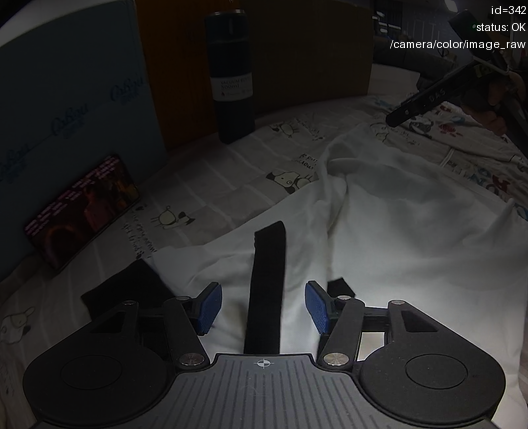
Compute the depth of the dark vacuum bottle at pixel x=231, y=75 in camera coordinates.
313 millimetres
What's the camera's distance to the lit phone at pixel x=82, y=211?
243 millimetres
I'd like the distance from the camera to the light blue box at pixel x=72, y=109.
197 millimetres
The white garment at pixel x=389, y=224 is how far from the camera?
233 millimetres
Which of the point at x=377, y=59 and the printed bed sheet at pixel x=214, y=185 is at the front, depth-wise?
the printed bed sheet at pixel x=214, y=185
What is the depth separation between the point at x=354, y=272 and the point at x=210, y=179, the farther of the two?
124 millimetres
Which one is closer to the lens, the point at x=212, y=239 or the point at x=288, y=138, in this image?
the point at x=212, y=239
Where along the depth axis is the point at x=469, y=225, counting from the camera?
224 millimetres
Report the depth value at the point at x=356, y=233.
225 millimetres
